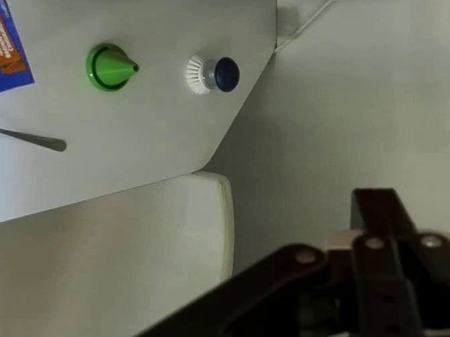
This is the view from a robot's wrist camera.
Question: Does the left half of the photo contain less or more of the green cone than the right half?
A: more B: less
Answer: A

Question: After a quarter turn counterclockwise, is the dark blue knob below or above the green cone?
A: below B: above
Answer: B

